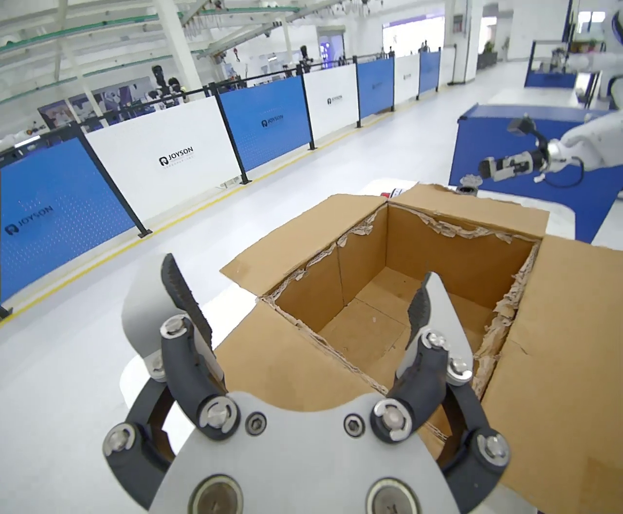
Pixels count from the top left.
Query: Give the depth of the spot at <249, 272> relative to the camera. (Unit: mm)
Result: Approx. 334 millimeters
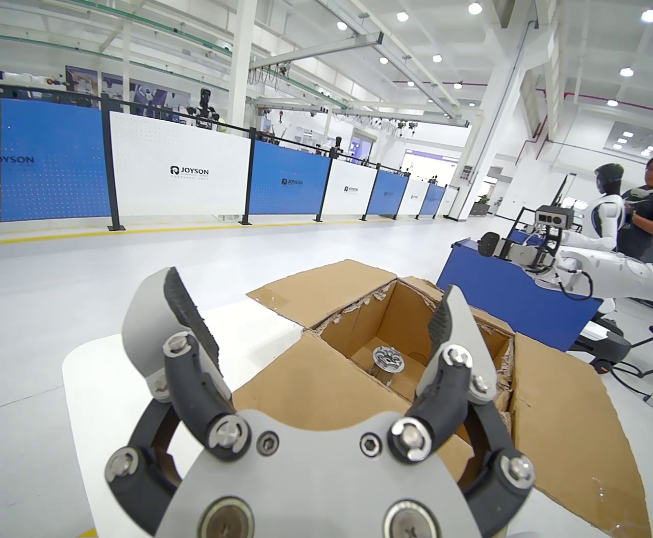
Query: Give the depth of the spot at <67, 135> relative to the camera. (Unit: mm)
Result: Approx. 1775 millimeters
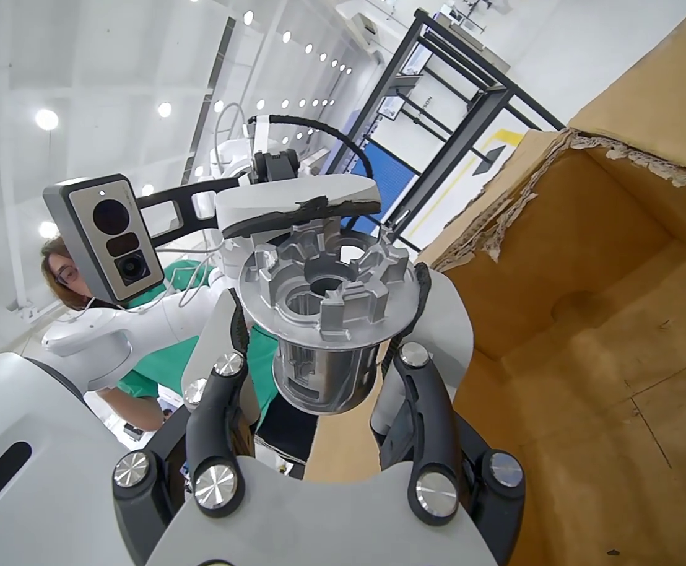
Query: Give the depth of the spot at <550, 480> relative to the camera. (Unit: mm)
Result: Approx. 254 millimeters
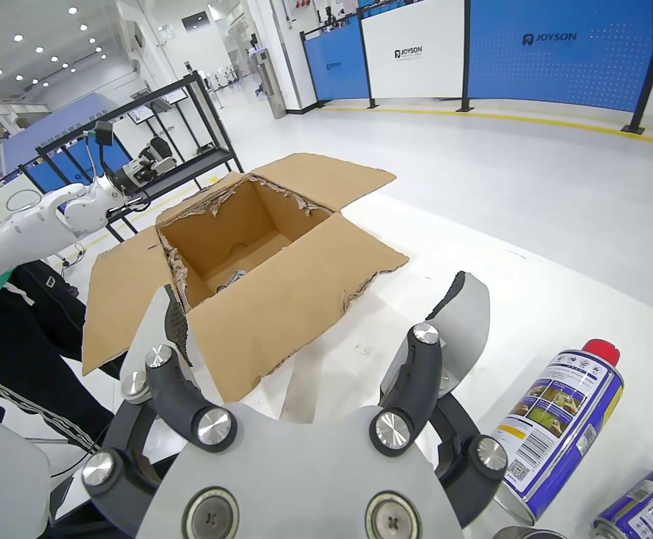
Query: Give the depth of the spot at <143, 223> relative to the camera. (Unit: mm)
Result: Approx. 2686 millimeters
